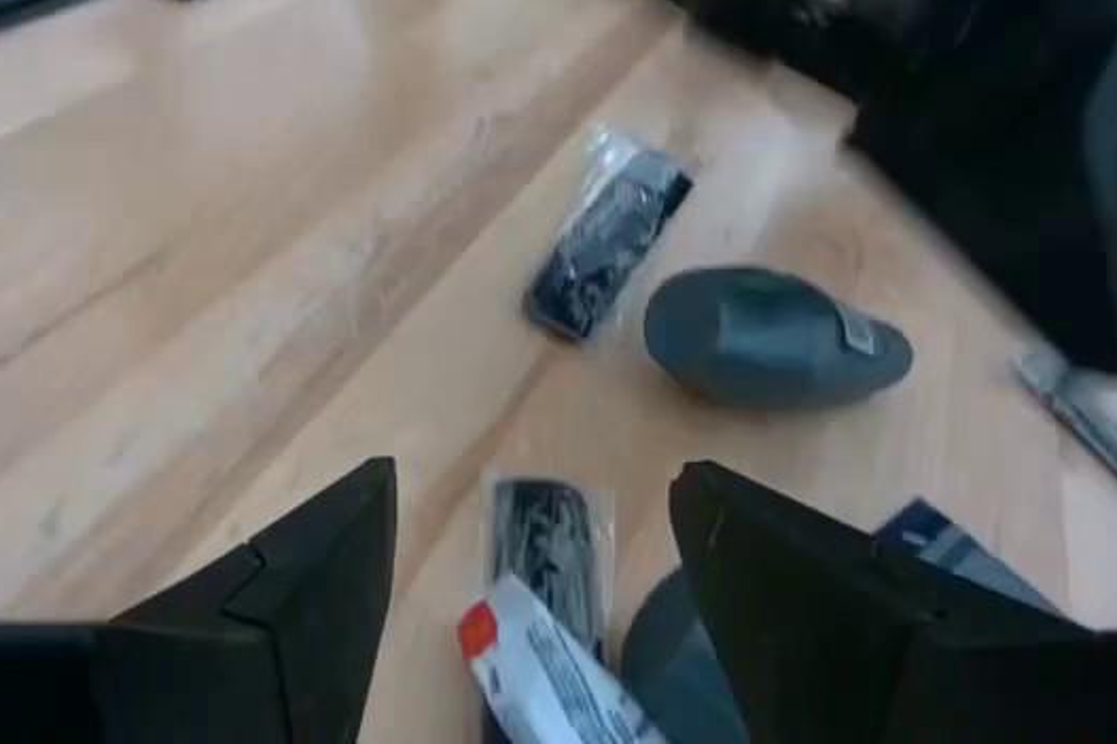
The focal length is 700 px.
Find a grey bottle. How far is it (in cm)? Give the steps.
Pixel: (770, 338)
Edge pixels: (767, 409), (788, 273)
Size in the image = sqrt((788 - 767)^2 + (409 - 273)^2) = 138 px
Real size: about 4.3 cm
Distance from the camera = focal length * real size / size in the image = 700 * 4.3 / 138 = 21.8 cm
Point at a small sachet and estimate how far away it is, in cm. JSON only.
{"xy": [543, 537], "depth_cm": 17.9}
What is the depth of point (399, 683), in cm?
15.8
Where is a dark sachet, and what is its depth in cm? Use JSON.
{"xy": [607, 232], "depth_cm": 27.1}
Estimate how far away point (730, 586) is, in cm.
8.8
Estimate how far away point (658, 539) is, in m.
0.198
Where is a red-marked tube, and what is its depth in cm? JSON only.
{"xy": [537, 670], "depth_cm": 14.0}
